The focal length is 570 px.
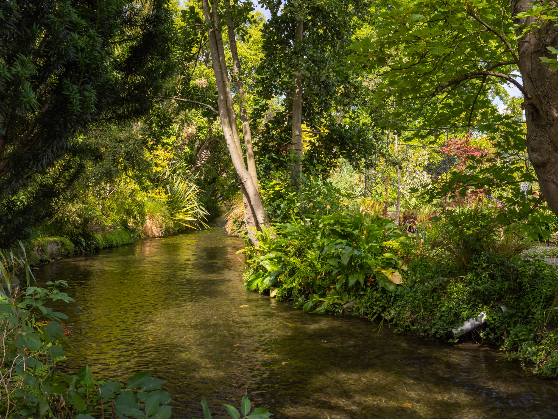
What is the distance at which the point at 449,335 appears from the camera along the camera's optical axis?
22.2 ft

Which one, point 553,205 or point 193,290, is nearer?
point 553,205

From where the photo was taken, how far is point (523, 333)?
19.8 feet

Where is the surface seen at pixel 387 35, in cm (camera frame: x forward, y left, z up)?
(579, -113, 180)

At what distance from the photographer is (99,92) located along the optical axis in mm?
3009

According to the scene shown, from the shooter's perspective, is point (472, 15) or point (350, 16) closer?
point (472, 15)

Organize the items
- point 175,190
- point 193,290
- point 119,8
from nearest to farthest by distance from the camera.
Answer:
point 119,8, point 193,290, point 175,190

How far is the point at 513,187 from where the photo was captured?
660 cm

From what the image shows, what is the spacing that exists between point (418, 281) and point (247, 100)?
5.43 m

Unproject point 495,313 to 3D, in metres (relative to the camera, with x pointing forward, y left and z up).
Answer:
(6.59, -2.55, -1.22)

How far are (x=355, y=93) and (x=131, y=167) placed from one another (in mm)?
6241

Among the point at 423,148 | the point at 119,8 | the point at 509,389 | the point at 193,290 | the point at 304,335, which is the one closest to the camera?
the point at 119,8

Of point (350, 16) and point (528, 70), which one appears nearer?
point (528, 70)

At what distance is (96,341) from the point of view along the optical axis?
6694mm

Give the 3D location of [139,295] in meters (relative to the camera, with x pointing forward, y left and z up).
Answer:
(9.46, 2.28, -1.42)

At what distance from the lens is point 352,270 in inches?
336

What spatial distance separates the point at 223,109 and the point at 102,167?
176 inches

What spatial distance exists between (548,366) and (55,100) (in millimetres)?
5009

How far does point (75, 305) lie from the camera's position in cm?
861

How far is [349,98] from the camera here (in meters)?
11.5

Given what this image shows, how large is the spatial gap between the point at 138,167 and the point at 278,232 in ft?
18.4

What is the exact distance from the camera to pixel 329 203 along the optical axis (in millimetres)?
10049

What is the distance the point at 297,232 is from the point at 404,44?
14.1ft
